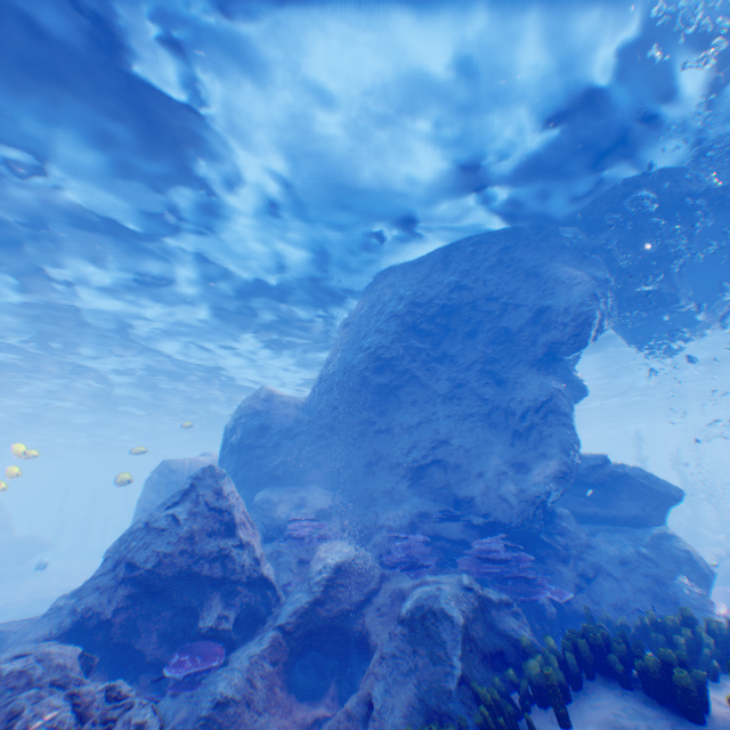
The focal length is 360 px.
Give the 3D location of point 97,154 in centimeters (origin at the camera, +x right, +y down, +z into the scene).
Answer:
(-675, -531, 921)

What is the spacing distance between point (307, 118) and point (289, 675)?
39.3 ft

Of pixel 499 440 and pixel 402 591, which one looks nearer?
pixel 402 591

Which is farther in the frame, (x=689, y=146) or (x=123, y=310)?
(x=123, y=310)

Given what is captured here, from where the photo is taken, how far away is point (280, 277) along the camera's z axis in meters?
14.6

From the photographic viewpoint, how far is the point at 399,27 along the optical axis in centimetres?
706

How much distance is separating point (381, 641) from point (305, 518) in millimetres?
4476

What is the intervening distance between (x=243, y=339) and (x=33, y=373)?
14557 millimetres

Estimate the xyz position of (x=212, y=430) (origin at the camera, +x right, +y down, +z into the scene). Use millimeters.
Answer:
(-17496, 7536, 41938)

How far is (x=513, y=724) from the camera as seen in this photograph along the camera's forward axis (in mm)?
4305

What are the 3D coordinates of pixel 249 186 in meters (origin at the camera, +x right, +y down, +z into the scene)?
(-3.29, -5.07, 10.36)

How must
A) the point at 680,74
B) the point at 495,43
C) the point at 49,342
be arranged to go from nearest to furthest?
the point at 495,43, the point at 680,74, the point at 49,342

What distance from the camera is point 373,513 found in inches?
435

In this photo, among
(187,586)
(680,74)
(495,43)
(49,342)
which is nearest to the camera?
(187,586)

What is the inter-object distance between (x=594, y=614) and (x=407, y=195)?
11958 millimetres

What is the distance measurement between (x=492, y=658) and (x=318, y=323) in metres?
14.9

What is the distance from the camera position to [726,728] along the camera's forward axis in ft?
13.2

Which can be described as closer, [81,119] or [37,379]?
[81,119]

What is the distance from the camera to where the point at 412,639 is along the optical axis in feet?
18.6

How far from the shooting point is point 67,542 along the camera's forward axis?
6688cm

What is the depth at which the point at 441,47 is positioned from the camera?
291 inches

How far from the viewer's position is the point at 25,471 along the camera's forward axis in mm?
68438

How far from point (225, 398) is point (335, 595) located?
25.4 metres
